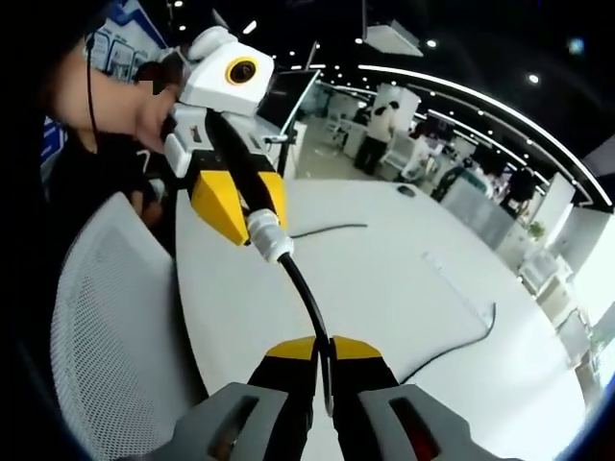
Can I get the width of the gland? 1.8 cm, roughly.
